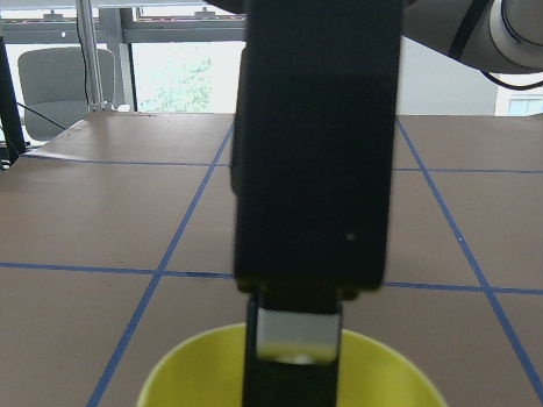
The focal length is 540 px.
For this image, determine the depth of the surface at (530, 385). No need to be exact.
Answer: 20 inches
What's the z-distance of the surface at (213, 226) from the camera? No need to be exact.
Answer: 32 inches
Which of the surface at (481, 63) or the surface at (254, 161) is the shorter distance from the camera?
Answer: the surface at (254, 161)
